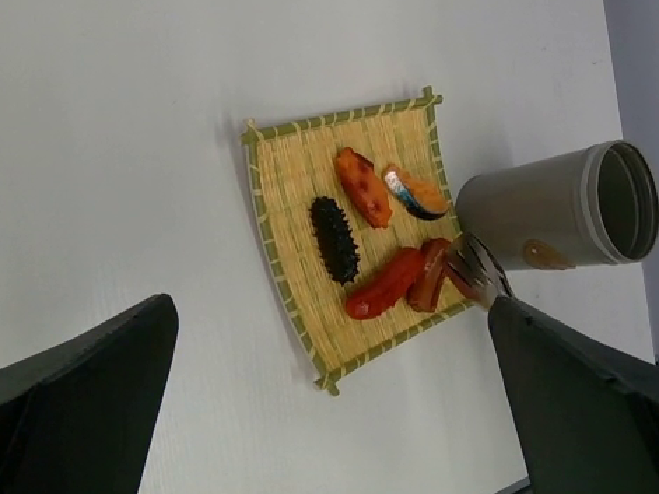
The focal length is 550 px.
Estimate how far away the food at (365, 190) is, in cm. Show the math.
Physical size: about 7.7 cm
Opposite edges: (342, 148), (385, 227)
Apparent size = sqrt((385 - 342)^2 + (227 - 148)^2) = 90 px
Depth = focal length * physical size / apparent size = 550 * 7.7 / 90 = 47.1 cm
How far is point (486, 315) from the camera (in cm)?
56.7
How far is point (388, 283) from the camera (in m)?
0.47
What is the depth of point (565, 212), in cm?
45.6
